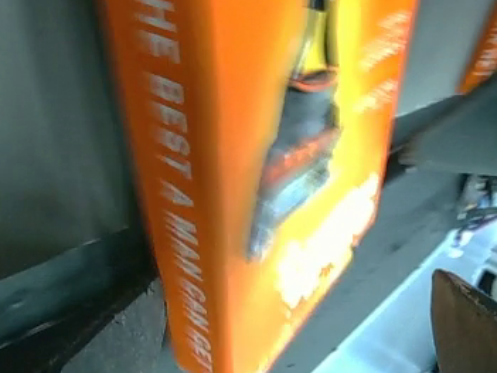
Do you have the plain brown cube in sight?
no
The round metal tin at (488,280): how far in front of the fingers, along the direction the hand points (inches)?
not in the image
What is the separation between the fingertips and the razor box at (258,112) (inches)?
2.1
